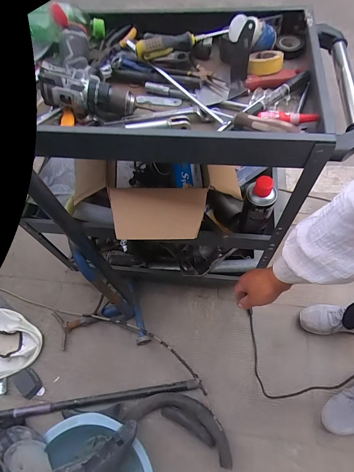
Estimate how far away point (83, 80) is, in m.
0.483
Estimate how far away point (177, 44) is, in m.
0.507
